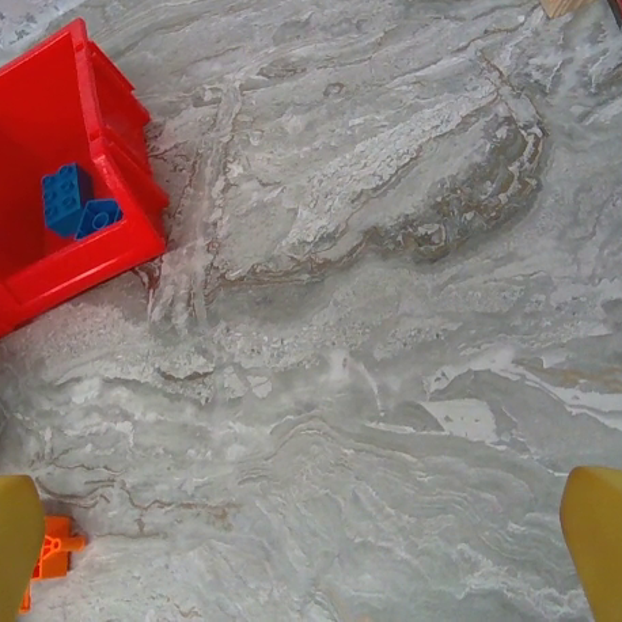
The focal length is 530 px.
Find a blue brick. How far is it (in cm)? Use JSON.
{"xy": [67, 188], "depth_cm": 38.6}
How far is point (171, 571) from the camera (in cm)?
27.8
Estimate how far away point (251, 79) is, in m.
0.397
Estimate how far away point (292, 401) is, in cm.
28.9
